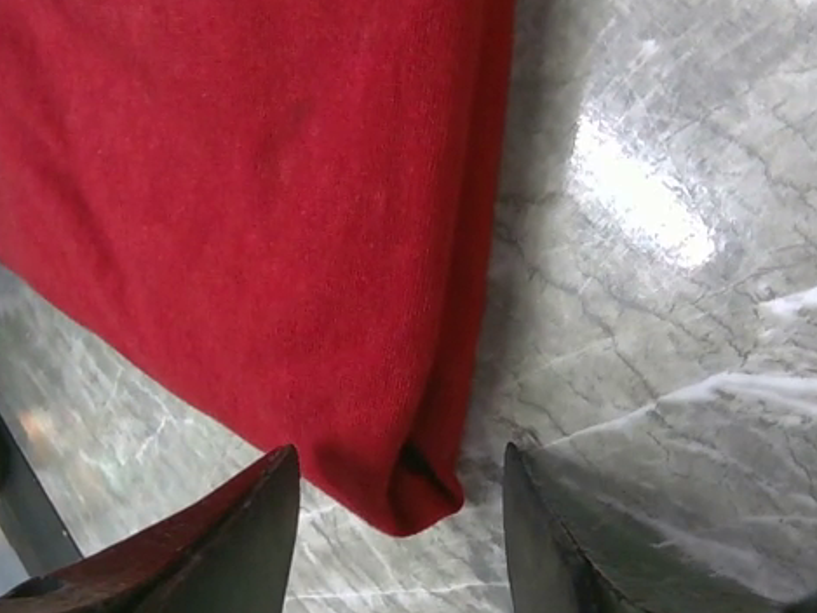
For alignment with the red cloth seen at (232, 162), the direction of travel is left.
In the pointing direction, the distance still to close between the jaws and the red cloth seen at (232, 162) is 4.9 centimeters.
